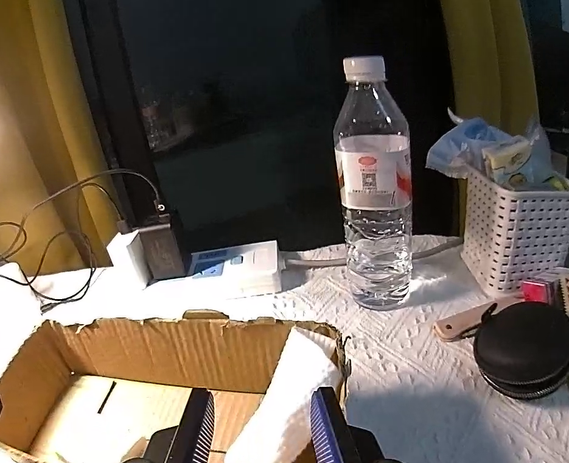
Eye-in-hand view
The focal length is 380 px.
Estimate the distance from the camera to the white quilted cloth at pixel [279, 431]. 7.2 in.
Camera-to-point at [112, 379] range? 11.5 in.
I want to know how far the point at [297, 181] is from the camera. 35.0 in.
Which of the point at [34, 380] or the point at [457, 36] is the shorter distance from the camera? The point at [34, 380].
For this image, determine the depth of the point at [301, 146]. 33.7 in.
